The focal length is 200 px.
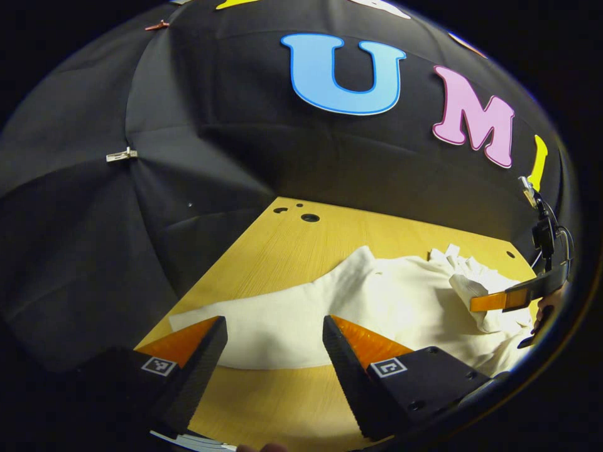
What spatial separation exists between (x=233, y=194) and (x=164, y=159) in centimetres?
26.7

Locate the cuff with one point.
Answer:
(468, 289)

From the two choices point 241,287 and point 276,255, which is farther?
point 276,255

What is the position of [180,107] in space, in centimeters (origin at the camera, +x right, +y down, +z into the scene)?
(-35.1, -42.2, 43.4)

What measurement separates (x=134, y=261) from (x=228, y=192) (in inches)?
15.39

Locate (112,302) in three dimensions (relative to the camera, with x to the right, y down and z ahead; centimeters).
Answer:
(-51.1, 24.2, 33.1)

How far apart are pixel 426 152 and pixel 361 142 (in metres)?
0.202

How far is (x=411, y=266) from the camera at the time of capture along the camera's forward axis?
1.227ft

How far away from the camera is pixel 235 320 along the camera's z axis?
24.3cm

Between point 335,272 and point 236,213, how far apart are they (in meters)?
0.445

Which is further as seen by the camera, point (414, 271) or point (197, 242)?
point (197, 242)

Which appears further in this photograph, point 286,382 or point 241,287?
point 241,287

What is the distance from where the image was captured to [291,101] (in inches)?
17.76

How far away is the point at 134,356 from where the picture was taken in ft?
0.170

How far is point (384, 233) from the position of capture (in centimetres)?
54.1

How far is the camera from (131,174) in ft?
1.309

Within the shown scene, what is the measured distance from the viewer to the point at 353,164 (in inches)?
22.20

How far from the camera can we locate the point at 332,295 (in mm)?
312
